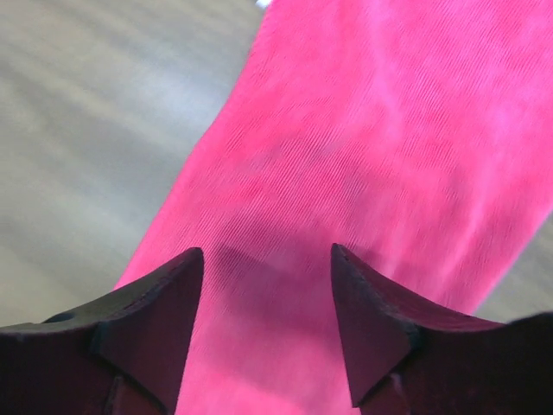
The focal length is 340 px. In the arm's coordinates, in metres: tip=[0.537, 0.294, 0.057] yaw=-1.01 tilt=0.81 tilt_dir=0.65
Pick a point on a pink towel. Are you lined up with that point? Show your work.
Pink towel: at (383, 129)
Where the gripper would land if lowered vertically: (269, 249)
Offset right in the image ≈ 0.051 m
Offset up in the image ≈ 0.054 m
Image right, in the arm's axes = (cos(yaw), sin(yaw)) = (cos(-1.01), sin(-1.01)) = (0.532, -0.847)
Image up, in the arm's axes = (-sin(yaw), cos(yaw)) = (0.847, 0.532)
Move = offset right × image right + offset up × image up = 0.051 × (0.532, -0.847) + 0.054 × (0.847, 0.532) = (0.073, -0.014) m
Goal = tip + move = (0.537, 0.294) + (0.073, -0.014) = (0.610, 0.280) m
Length of the move = √(0.073² + (-0.014)²) = 0.074 m
Lined up (within 0.02 m)? 0.074 ≥ 0.02, so no
